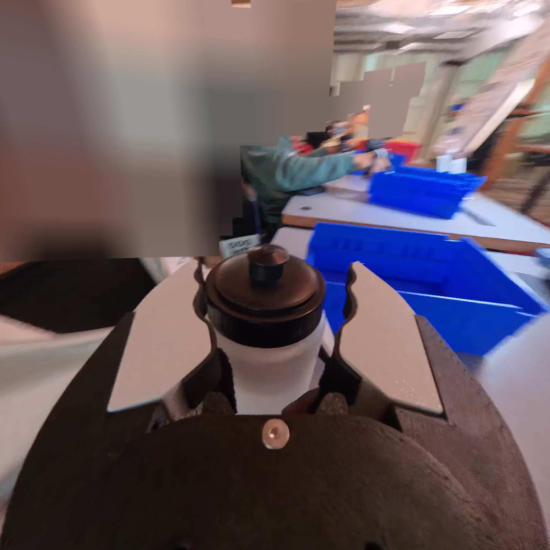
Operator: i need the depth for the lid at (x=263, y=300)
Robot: It's 10.8 centimeters away.
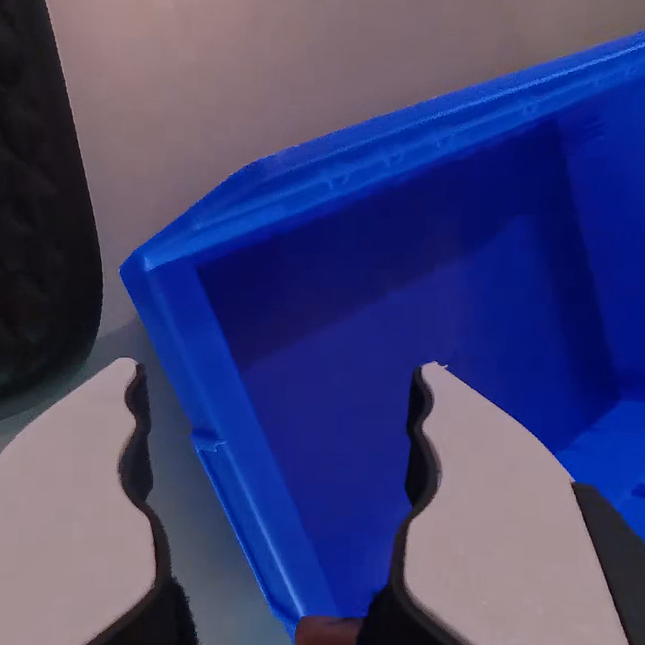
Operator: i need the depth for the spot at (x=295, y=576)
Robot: It's 17.4 centimeters away.
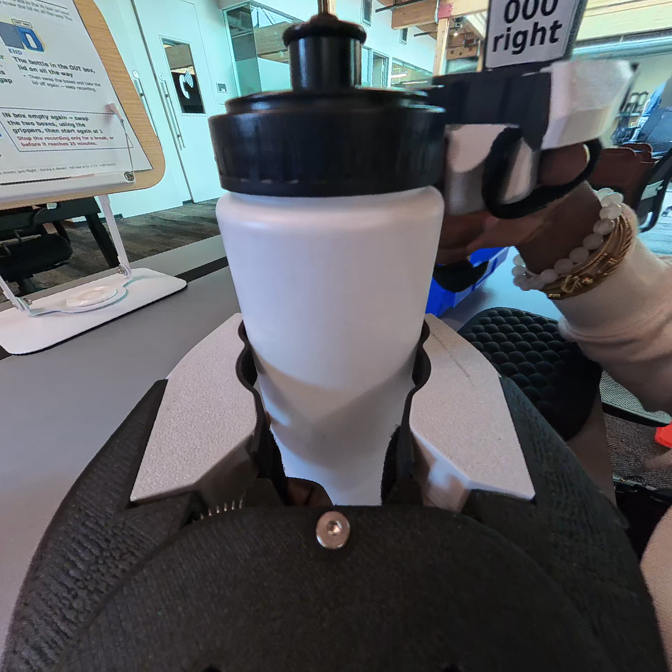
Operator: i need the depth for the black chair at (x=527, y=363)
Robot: It's 26.2 centimeters away.
